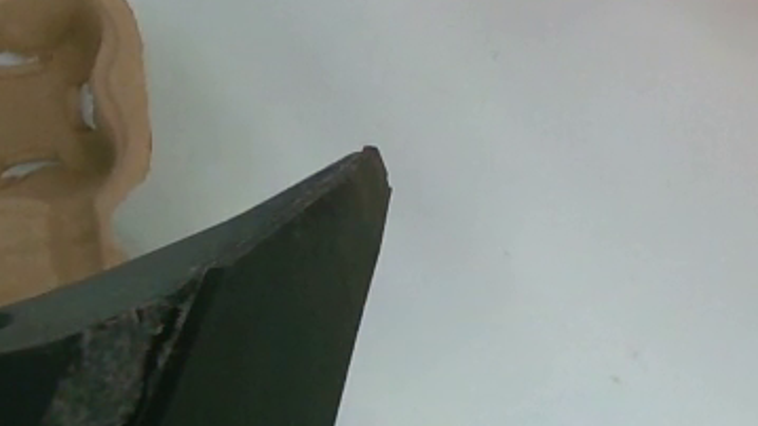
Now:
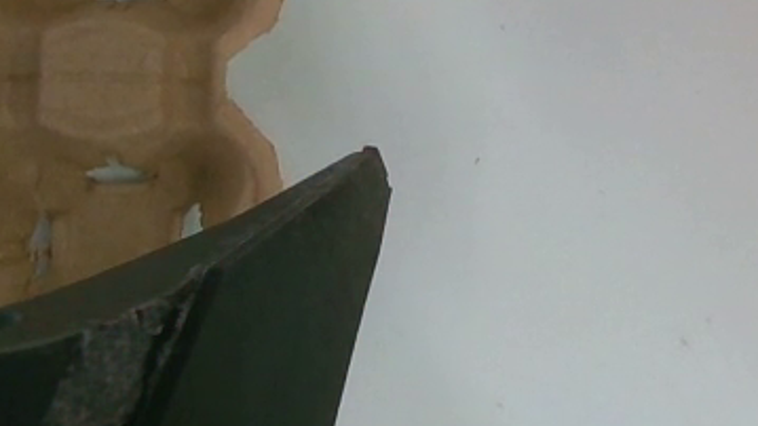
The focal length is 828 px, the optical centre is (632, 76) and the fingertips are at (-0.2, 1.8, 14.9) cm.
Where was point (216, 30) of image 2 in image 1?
[95, 189]
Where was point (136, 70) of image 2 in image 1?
[25, 241]
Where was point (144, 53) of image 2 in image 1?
[30, 224]
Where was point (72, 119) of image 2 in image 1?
out of view
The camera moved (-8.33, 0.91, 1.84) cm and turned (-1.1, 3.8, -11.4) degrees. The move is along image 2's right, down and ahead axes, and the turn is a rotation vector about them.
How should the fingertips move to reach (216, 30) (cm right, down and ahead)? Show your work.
In image 1: (95, 189)
Lens distortion: small
Corrected for the turn = (95, 189) rotated by (1.1, -3.8, 11.4) degrees = (3, 59)
Parallax in x = 3 − 216 = -213 px
Pixels from centre = 3 − 632 = -629 px
Depth = (focal length × move right − pixels from centre × move ahead) ÷ parallax = (828 × (-8.33) − (-629) × 1.84) ÷ (-213) = (-6897.24 − (-1157.36)) ÷ (-213) = -5739.88 ÷ (-213) = 26.9 cm
Right of the camera = (x − centre x) × depth ÷ focal length = (216 − 632) × 26.9 ÷ 828 = -13.5 cm
Down from the camera = (y − centre y) × depth ÷ focal length = (30 − 76) × 26.9 ÷ 828 = -1.5 cm
From the fingertips = (right, down, depth) − fingertips = (-13.5, -1.5, 26.9) − (-0.2, 1.8, 14.9) = (-13.3, -3.3, 12.0) cm
Would the fingertips close on that exact spot? no
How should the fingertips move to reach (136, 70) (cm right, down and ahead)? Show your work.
In image 1: (25, 241)
Lens distortion: small
Corrected for the turn = (25, 241) rotated by (1.1, -3.8, 11.4) degrees = (-83, 98)
Parallax in x = -83 − 136 = -219 px
Pixels from centre = -83 − 632 = -715 px
Depth = (focal length × move right − pixels from centre × move ahead) ÷ parallax = (828 × (-8.33) − (-715) × 1.84) ÷ (-219) = (-6897.24 − (-1315.6)) ÷ (-219) = -5581.64 ÷ (-219) = 25.5 cm
Right of the camera ≈ -15.5 cm
Down from the camera ≈ -0.2 cm
From the fingertips = (right, down, depth) − fingertips = (-15.5, -0.2, 25.5) − (-0.2, 1.8, 14.9) = (-15.3, -2.0, 10.6) cm
Would the fingertips close on that exact spot? no
